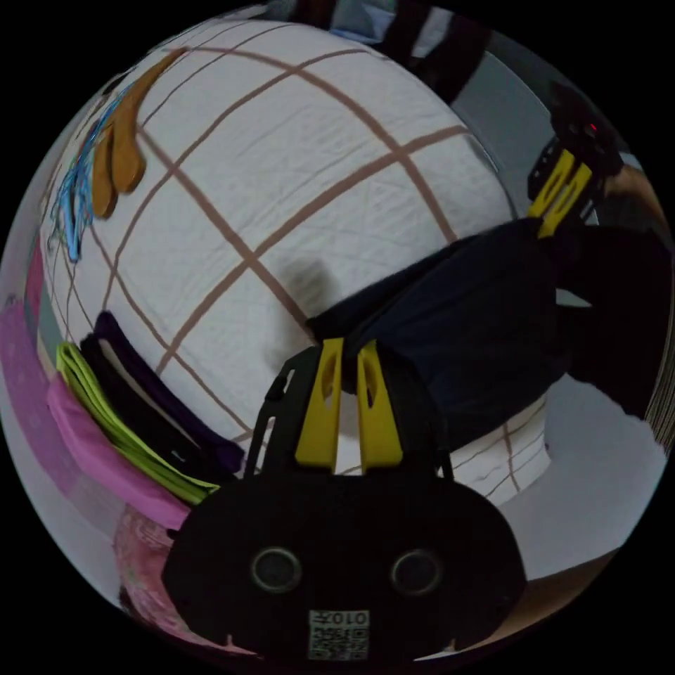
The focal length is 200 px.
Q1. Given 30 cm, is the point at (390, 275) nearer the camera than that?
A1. Yes

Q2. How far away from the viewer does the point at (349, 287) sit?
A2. Approximately 13.3 cm

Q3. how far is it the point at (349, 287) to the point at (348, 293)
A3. Approximately 0.4 cm

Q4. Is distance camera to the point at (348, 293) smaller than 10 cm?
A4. No

